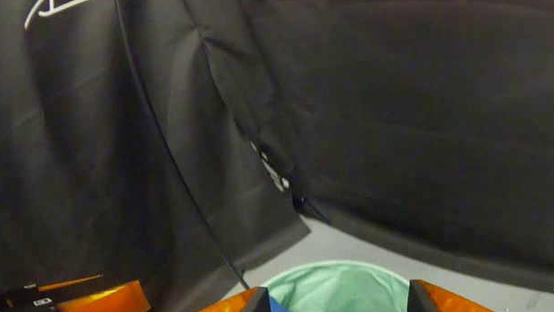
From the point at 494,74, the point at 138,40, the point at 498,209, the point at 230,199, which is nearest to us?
the point at 494,74

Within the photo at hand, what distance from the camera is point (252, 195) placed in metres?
1.165

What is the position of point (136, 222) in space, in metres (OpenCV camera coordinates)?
(-0.551, 0.274, 0.995)

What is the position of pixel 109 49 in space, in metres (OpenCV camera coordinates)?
(-0.595, -0.410, 0.814)

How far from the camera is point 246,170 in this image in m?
1.156

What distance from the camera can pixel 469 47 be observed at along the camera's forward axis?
1.722 feet

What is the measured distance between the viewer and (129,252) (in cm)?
96.7

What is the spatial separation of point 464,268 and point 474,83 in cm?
80.6

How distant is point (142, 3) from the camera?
855 millimetres

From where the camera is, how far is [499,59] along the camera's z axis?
0.487 m

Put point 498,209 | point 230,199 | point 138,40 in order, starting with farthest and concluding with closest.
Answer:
1. point 230,199
2. point 138,40
3. point 498,209

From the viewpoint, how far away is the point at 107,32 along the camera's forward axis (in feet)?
2.574

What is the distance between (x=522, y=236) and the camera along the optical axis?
65.3cm

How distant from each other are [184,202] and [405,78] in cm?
90.7

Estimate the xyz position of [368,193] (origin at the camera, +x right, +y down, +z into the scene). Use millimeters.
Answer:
(333, 156, 1009)

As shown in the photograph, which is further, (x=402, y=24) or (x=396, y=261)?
(x=396, y=261)

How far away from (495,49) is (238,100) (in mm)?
924

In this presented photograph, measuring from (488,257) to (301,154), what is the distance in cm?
85.4

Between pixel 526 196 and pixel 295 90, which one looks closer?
pixel 526 196

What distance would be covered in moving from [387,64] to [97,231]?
1.157 m

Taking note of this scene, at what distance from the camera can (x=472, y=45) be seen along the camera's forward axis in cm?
51.8

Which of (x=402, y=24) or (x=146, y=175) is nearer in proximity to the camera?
(x=402, y=24)

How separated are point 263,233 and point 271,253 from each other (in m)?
0.103
